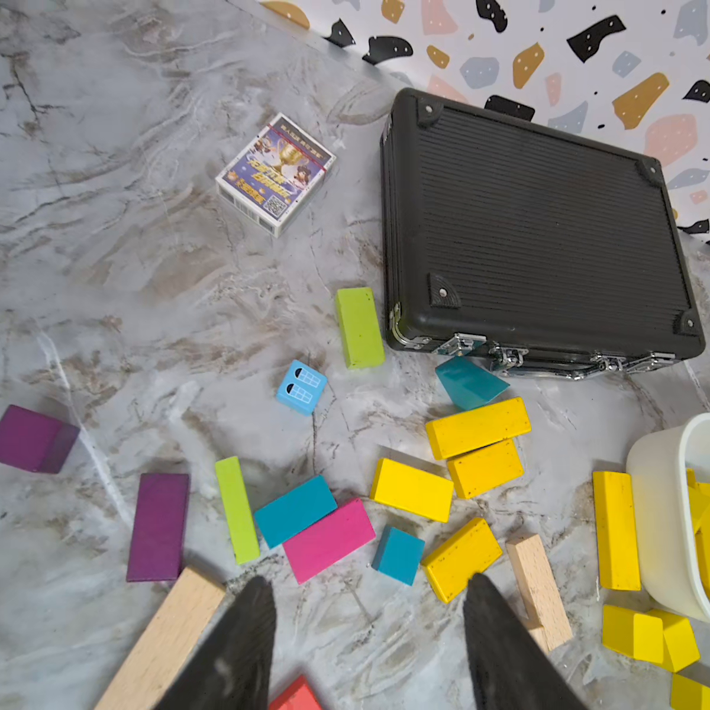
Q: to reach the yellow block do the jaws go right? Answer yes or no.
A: yes
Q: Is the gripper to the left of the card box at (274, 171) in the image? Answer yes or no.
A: no
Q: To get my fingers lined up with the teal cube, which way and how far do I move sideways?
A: My estimate is 0.020 m to the right.
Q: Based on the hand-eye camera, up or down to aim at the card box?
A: I'd say up.
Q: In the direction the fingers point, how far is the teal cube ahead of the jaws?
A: Approx. 0.136 m.
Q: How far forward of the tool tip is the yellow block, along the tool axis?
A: 0.144 m from the fingertips.
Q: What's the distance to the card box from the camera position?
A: The camera is 0.328 m from the card box.
